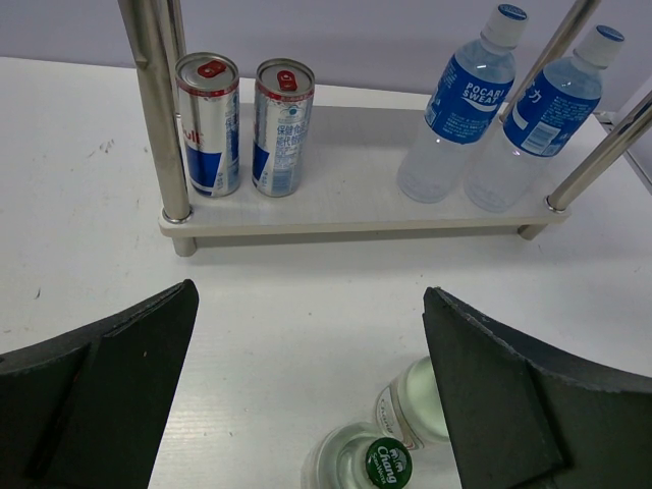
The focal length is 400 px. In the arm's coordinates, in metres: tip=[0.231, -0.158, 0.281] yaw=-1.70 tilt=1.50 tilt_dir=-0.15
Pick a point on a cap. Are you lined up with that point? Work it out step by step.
Cap: pixel (601, 45)
Going straight down, the gripper lands at: (258, 431)
Gap right in the image ~ 0.238 m
Gap up in the image ~ 0.261 m
Image right, in the arm's axes = (cos(yaw), sin(yaw)) = (cos(-1.70), sin(-1.70)) = (-0.129, -0.992)
Image up, in the arm's axes = (-sin(yaw), cos(yaw)) = (0.992, -0.129)
Move = gap right * image right + gap up * image up = 0.238 * (-0.129, -0.992) + 0.261 * (0.992, -0.129) = (0.228, -0.270) m
Target = tip + move = (0.231, -0.158) + (0.228, -0.270) = (0.459, -0.428) m
Distance to move = sqrt(0.228**2 + (-0.270)**2) = 0.353 m
Lined up (within 0.02 m)? 0.353 >= 0.02, so no
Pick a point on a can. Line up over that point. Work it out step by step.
Can: pixel (207, 75)
Going straight down, the gripper lands at: (258, 431)
Gap right in the image ~ -0.080 m
Gap up in the image ~ 0.230 m
Image right, in the arm's axes = (cos(yaw), sin(yaw)) = (cos(-1.70), sin(-1.70)) = (-0.129, -0.992)
Image up, in the arm's axes = (-sin(yaw), cos(yaw)) = (0.992, -0.129)
Move = gap right * image right + gap up * image up = -0.080 * (-0.129, -0.992) + 0.230 * (0.992, -0.129) = (0.238, 0.050) m
Target = tip + move = (0.231, -0.158) + (0.238, 0.050) = (0.469, -0.108) m
Distance to move = sqrt(0.238**2 + 0.050**2) = 0.243 m
Lined up to begin with (within 0.02 m)? 0.243 >= 0.02, so no
